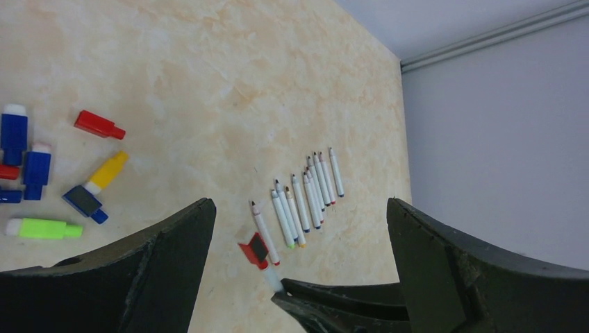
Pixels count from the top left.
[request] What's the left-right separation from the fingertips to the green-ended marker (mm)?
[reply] 180 to the left
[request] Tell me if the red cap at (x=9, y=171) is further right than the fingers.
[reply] No
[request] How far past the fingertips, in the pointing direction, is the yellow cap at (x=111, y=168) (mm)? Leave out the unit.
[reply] 72
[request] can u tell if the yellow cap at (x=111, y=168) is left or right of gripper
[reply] left
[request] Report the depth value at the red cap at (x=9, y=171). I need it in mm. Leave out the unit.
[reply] 194
